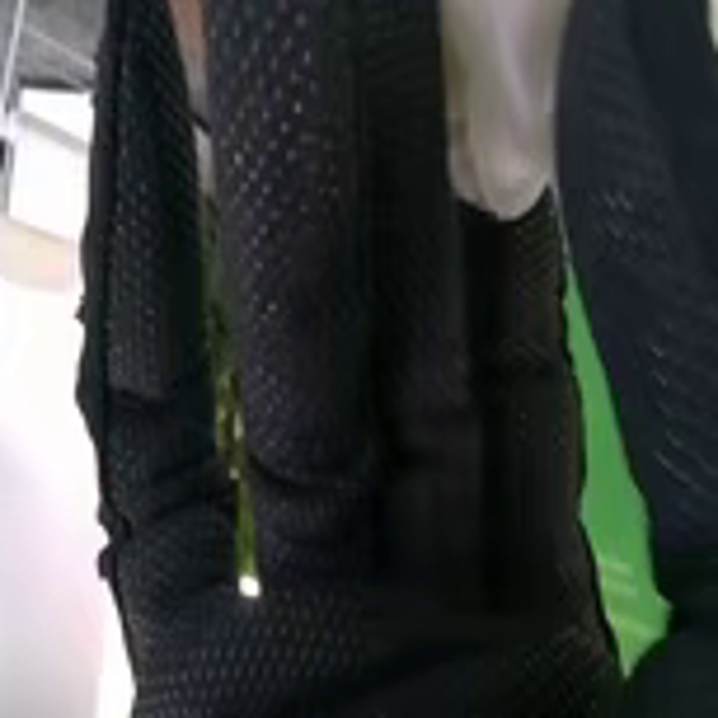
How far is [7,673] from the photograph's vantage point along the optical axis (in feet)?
9.142

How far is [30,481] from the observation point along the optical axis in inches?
110.29

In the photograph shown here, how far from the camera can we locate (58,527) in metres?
2.724

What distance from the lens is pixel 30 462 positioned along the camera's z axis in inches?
110.52

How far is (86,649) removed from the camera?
2.631 meters

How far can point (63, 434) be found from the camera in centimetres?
274.8
